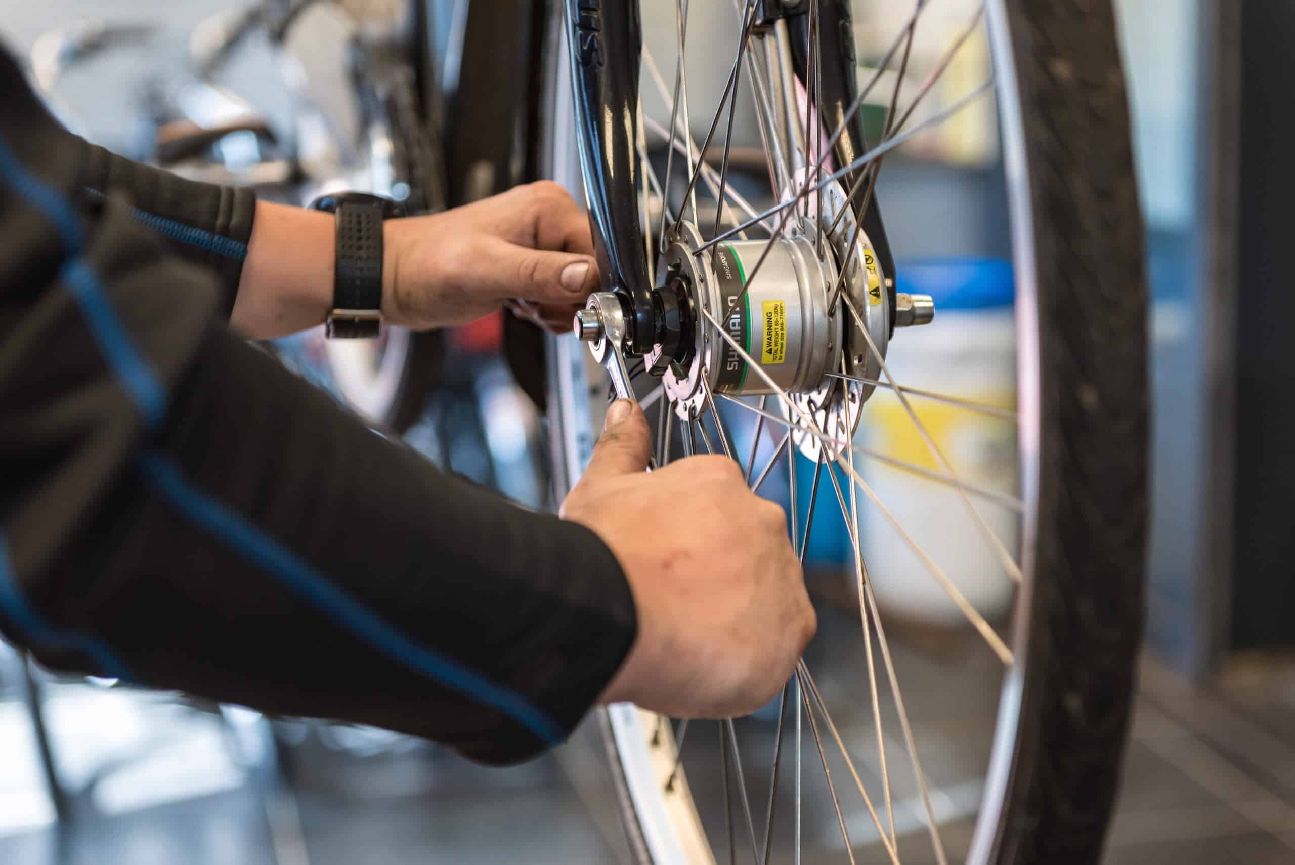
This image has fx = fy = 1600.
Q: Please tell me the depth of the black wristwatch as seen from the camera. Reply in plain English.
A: Approximately 703 millimeters.
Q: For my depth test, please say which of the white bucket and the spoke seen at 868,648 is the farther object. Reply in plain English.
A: The white bucket, it's more distant.
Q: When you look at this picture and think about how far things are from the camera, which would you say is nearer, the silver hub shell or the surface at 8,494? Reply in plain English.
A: The surface at 8,494.
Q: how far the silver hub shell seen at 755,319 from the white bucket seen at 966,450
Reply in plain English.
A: Approximately 893 millimeters.
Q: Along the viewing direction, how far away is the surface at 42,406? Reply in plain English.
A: About 374 millimeters from the camera.
